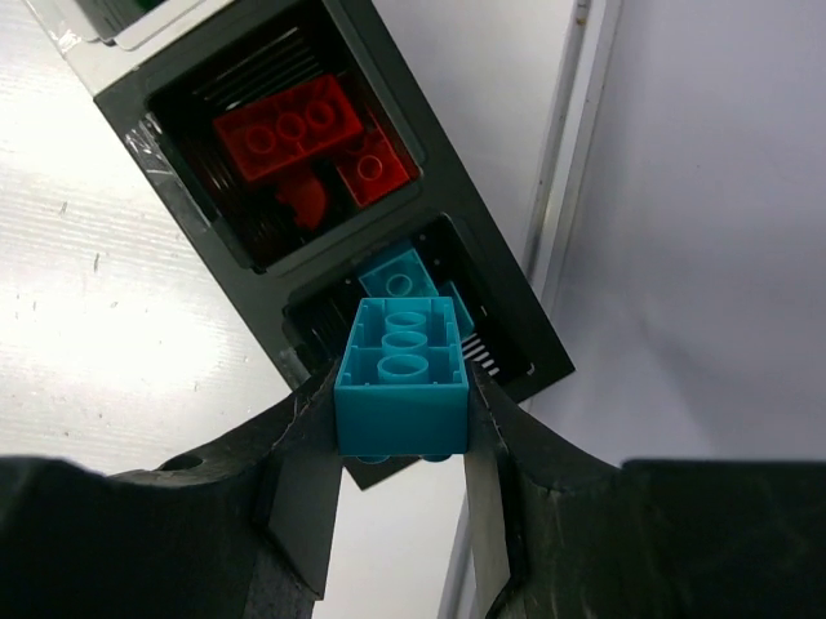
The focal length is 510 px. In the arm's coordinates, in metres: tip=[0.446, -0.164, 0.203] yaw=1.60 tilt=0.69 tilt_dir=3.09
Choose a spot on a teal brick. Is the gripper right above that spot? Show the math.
Teal brick: pixel (400, 374)
Going straight down, the gripper lands at: (405, 369)
Offset right in the image ≈ -0.002 m
Offset up in the image ≈ 0.007 m
Image right, in the arm's axes = (cos(yaw), sin(yaw)) = (cos(1.60), sin(1.60)) = (-0.029, 1.000)
Image up, in the arm's axes = (-sin(yaw), cos(yaw)) = (-1.000, -0.029)
Move = offset right * image right + offset up * image up = -0.002 * (-0.029, 1.000) + 0.007 * (-1.000, -0.029) = (-0.007, -0.002) m
New position = tip + move = (0.446, -0.164) + (-0.007, -0.002) = (0.439, -0.166) m
Length of the move = sqrt((-0.007)^2 + (-0.002)^2) = 0.007 m
Lined up (within 0.02 m)? 0.007 < 0.02, so yes
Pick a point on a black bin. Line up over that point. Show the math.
Black bin: pixel (529, 351)
Going straight down, the gripper lands at: (405, 369)
Offset right in the image ≈ 0.052 m
Offset up in the image ≈ -0.011 m, ignoring height (the point only appears above the landing spot because of the viewpoint)
Image right, in the arm's axes = (cos(yaw), sin(yaw)) = (cos(1.60), sin(1.60)) = (-0.029, 1.000)
Image up, in the arm's axes = (-sin(yaw), cos(yaw)) = (-1.000, -0.029)
Move = offset right * image right + offset up * image up = 0.052 * (-0.029, 1.000) + (-0.011) * (-1.000, -0.029) = (0.009, 0.052) m
New position = tip + move = (0.446, -0.164) + (0.009, 0.052) = (0.455, -0.112) m
Length of the move = sqrt(0.009^2 + 0.052^2) = 0.053 m
Lined up to begin with (within 0.02 m)? 0.053 >= 0.02, so no
